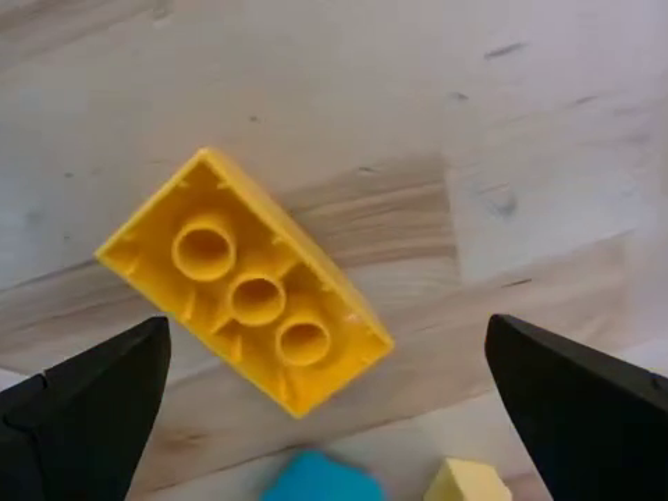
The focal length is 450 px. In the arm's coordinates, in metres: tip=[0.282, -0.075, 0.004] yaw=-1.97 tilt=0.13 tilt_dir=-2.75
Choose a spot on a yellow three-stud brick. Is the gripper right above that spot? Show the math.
Yellow three-stud brick: at (245, 319)
Going straight down, the gripper lands at: (332, 333)
Error right in the image ≈ -0.020 m
Error up in the image ≈ 0.007 m
Image right, in the arm's axes = (cos(yaw), sin(yaw)) = (cos(-1.97), sin(-1.97)) = (-0.389, -0.921)
Image up, in the arm's axes = (-sin(yaw), cos(yaw)) = (0.921, -0.389)
Move = error right * image right + error up * image up = -0.020 * (-0.389, -0.921) + 0.007 * (0.921, -0.389) = (0.014, 0.016) m
Goal = tip + move = (0.282, -0.075) + (0.014, 0.016) = (0.296, -0.059) m
Length of the move = sqrt(0.014^2 + 0.016^2) = 0.021 m
Lined up (within 0.02 m)? 0.021 >= 0.02, so no
